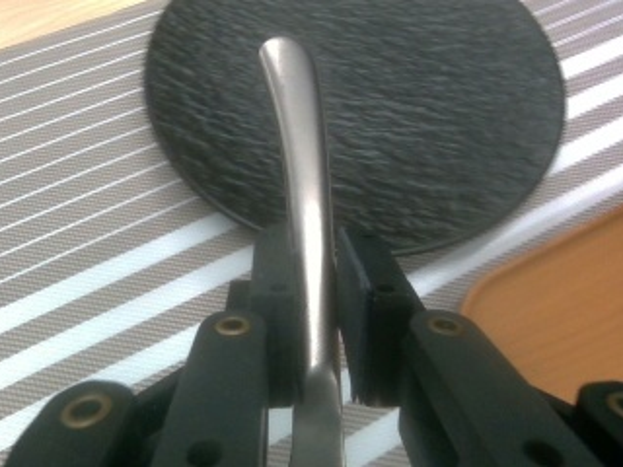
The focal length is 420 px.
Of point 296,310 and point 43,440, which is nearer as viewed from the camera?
point 43,440

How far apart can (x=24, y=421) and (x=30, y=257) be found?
0.231ft

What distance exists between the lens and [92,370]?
0.16 m

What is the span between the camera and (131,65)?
0.761 ft

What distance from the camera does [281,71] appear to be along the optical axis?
4.01 inches

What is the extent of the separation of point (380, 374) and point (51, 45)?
26.4cm

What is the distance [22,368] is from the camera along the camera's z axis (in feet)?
0.53

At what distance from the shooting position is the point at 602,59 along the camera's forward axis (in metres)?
0.26

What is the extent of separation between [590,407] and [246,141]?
0.563 ft

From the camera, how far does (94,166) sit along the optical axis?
0.671ft

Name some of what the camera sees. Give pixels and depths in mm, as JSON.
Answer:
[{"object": "plate", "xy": [407, 107], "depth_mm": 222}, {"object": "metal utensil handle", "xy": [304, 195], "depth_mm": 94}]

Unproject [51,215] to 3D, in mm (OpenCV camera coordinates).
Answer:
(-125, -9, 192)

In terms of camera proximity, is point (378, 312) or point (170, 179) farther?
point (170, 179)

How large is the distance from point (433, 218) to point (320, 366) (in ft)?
0.39

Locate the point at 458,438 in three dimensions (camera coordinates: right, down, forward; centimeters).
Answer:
(1.8, 2.6, 5.5)

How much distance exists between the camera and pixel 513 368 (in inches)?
2.46

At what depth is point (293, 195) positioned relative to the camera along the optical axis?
3.75 inches

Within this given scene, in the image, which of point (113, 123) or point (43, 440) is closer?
point (43, 440)
